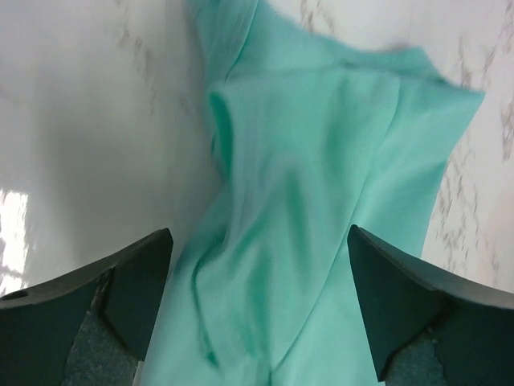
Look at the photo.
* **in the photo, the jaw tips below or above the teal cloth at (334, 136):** below
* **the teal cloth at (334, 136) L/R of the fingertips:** right
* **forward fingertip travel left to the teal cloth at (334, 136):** 5.6 cm
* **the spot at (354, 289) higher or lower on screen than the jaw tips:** lower
